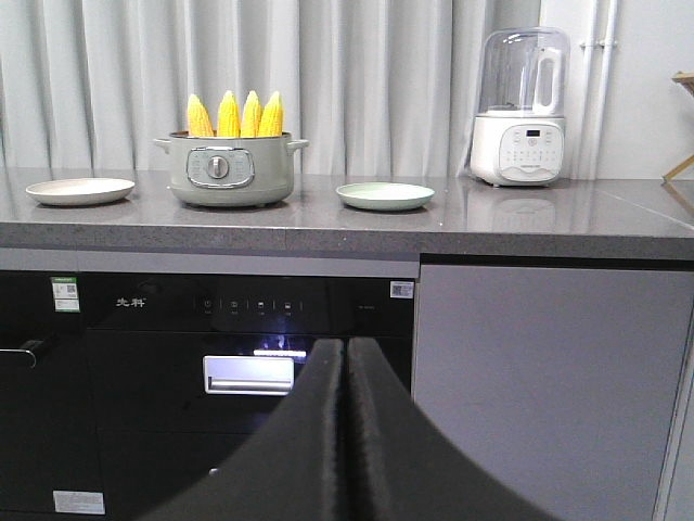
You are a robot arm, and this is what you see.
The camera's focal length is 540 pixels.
estimated width of the white blender:
21 centimeters.
